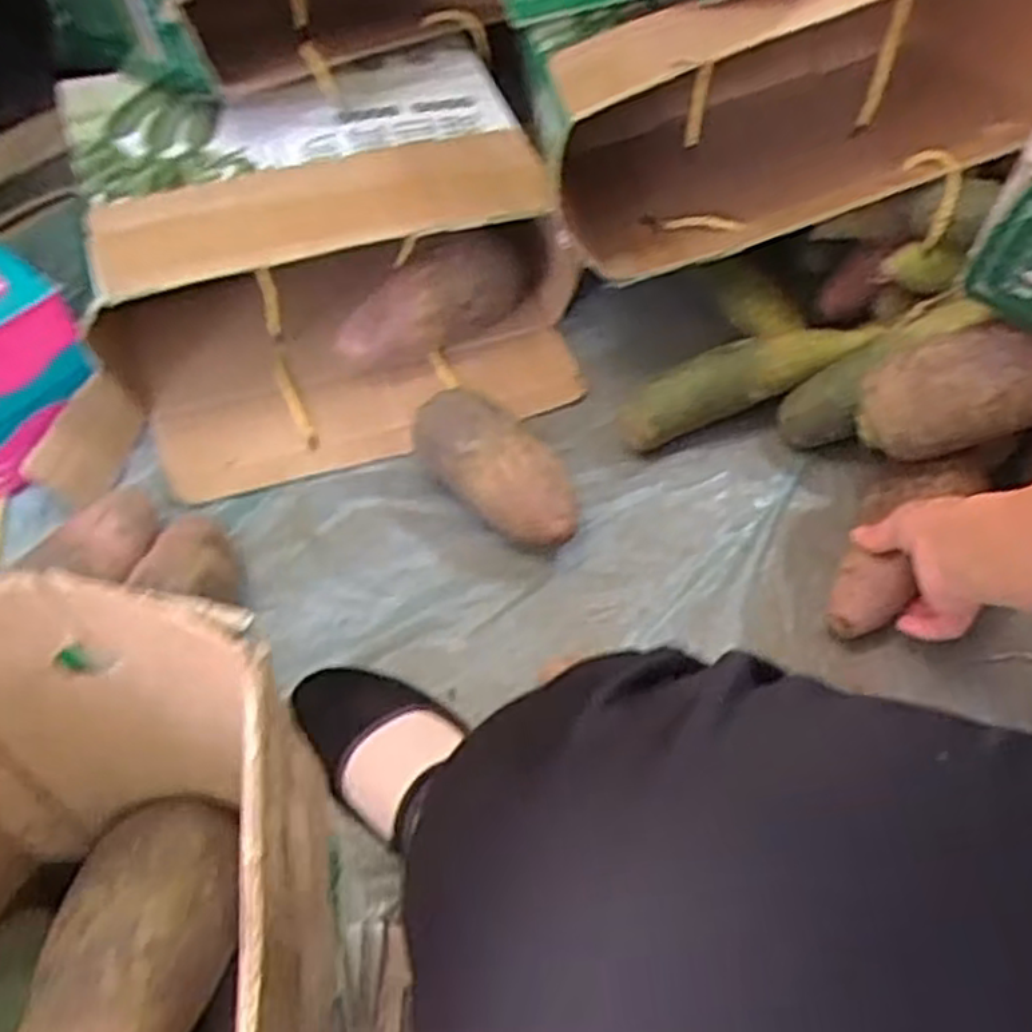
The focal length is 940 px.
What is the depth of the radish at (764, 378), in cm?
75.8
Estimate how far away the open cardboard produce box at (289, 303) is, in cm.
76.5
